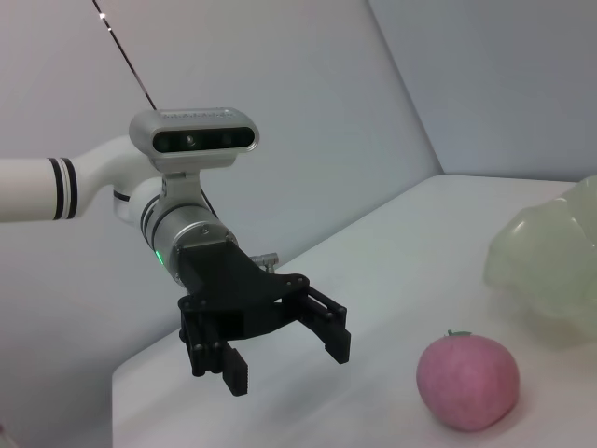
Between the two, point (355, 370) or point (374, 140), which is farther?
point (374, 140)

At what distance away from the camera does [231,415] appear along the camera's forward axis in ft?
1.79

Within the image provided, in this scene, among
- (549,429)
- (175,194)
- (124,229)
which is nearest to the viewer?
(549,429)

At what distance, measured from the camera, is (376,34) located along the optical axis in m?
0.88

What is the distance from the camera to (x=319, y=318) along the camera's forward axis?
364mm

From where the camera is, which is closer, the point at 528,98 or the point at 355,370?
the point at 355,370

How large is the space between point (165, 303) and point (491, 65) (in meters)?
0.55

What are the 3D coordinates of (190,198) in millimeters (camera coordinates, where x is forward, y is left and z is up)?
(454, 92, 22)

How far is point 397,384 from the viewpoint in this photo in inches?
18.52

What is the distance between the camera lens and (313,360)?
0.57 metres

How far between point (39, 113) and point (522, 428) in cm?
67.1

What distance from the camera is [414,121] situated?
0.92 m

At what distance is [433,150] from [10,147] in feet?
2.04

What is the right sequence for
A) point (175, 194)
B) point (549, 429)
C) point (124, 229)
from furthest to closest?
point (124, 229) > point (175, 194) > point (549, 429)

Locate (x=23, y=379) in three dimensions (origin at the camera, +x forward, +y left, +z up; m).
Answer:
(0.774, 0.381, -0.209)

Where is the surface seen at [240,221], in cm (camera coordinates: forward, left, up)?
(86.1, 9.9, 0.6)

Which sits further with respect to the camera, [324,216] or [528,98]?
[324,216]

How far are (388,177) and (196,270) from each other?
595 millimetres

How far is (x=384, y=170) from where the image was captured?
0.92 m

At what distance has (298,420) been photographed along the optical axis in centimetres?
48.9

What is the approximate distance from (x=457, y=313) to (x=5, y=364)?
60.1 cm

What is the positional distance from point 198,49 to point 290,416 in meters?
0.53

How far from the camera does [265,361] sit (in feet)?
2.02
